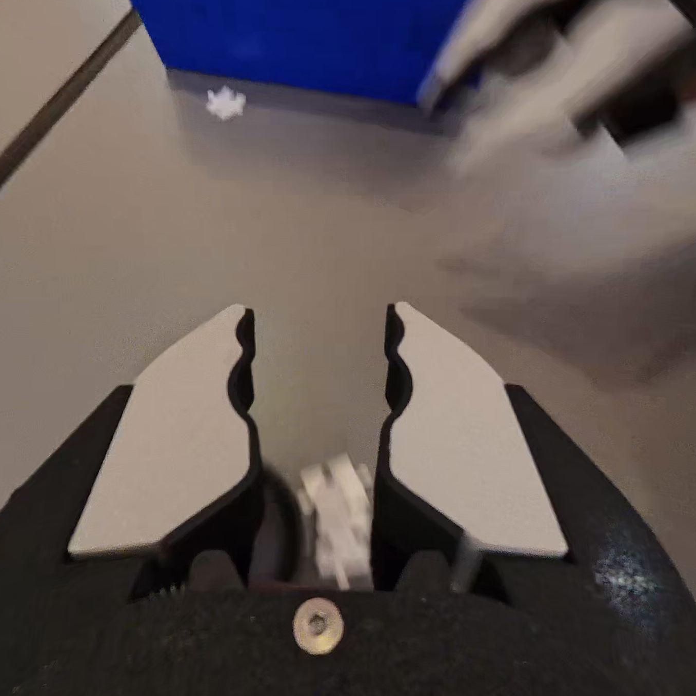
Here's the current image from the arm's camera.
the spot at pixel (373, 95) depth value: 0.355 m.
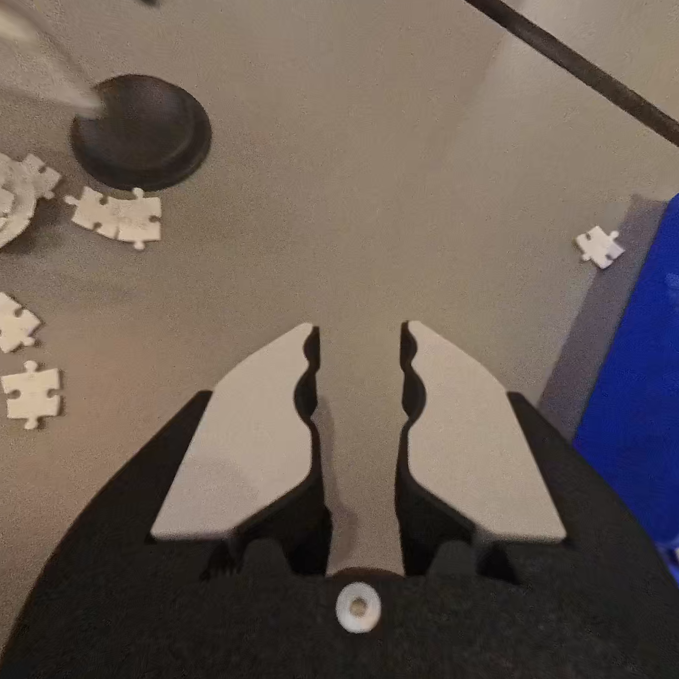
the grey table at (351, 130) depth value: 0.285 m.
